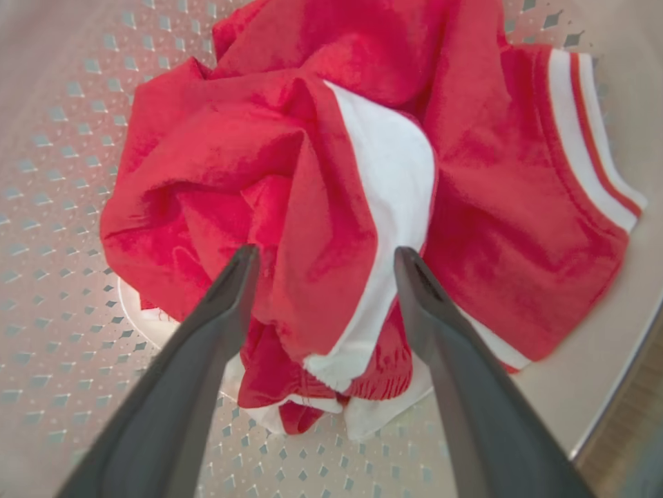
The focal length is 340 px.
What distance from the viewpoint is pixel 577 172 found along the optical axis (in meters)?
0.142

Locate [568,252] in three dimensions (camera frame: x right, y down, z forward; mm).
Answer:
(92, 1, 133)

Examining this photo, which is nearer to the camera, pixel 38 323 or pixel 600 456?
pixel 600 456

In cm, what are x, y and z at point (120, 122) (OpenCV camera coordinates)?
(-10.0, -6.0, 15.4)

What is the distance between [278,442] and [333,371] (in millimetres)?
107

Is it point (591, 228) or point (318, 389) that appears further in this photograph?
point (318, 389)

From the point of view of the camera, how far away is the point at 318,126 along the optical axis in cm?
11.7

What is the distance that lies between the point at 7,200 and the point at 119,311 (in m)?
0.095

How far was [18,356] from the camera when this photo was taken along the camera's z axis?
135mm

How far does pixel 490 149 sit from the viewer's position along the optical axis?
0.144 m

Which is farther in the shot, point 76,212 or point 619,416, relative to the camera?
point 76,212

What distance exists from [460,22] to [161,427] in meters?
0.164

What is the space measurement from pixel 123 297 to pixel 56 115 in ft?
0.377

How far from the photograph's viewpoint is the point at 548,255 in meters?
0.134

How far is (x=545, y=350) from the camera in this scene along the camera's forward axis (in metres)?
0.137

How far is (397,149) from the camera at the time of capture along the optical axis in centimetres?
12.5

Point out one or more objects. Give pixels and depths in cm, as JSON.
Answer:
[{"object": "clothing", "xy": [261, 159], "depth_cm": 12.0}]

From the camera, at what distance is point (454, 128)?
0.139 meters
